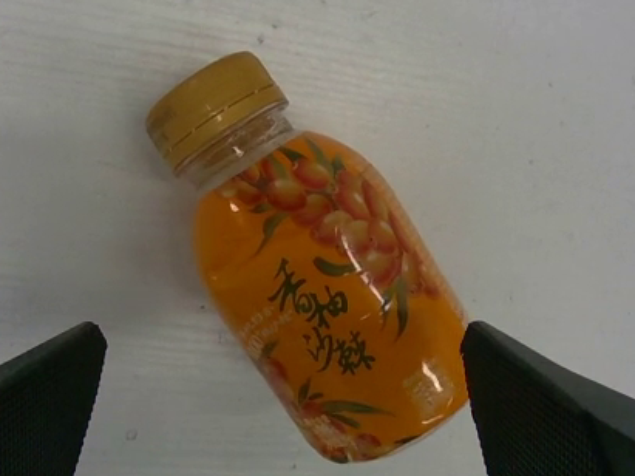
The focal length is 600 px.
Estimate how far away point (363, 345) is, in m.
0.158
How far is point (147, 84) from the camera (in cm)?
18.9
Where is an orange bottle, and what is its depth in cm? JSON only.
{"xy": [320, 274], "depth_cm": 15.6}
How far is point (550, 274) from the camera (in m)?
0.257
